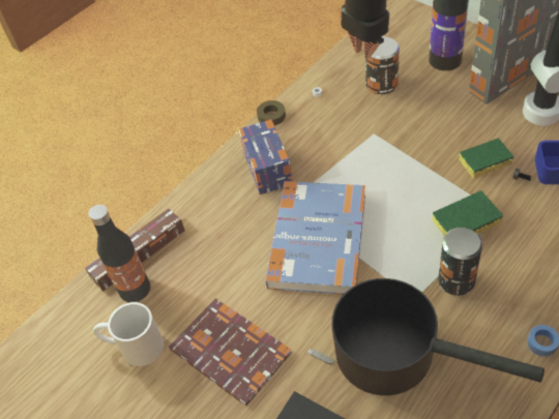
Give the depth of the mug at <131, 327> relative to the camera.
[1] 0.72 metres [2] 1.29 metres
[2] 1.29 metres
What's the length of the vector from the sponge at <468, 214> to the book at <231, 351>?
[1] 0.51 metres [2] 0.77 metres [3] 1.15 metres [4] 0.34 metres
[1] 0.51 metres
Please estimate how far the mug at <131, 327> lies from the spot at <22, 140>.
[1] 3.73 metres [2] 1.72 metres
[2] 1.72 metres
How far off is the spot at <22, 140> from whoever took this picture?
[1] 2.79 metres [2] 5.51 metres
[1] 2.79 metres
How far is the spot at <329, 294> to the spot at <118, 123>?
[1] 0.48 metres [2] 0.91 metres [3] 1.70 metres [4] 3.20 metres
[3] 1.70 metres
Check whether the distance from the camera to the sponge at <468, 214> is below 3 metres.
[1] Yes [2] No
[1] Yes
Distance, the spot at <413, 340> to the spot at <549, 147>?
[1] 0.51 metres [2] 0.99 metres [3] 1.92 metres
[1] 0.51 metres
